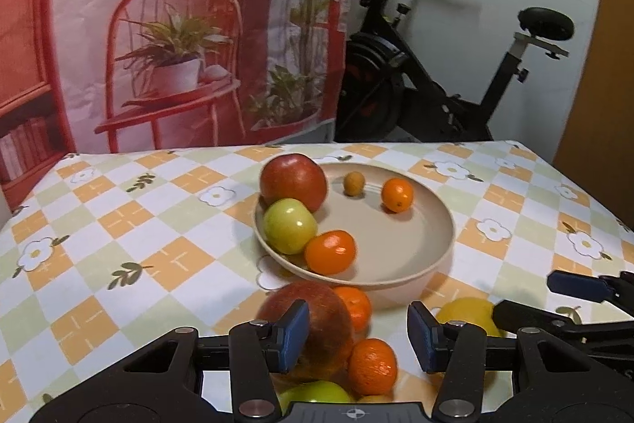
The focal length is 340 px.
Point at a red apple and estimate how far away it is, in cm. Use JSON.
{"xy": [296, 175], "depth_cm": 30.9}
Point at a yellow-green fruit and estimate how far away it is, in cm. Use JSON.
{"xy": [475, 311], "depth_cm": 21.3}
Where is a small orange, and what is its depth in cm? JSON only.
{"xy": [372, 362], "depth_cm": 19.6}
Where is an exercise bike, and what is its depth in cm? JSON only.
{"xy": [379, 57], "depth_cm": 125.4}
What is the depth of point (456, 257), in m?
0.333
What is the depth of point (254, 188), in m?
0.397
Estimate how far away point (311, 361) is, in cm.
18.1
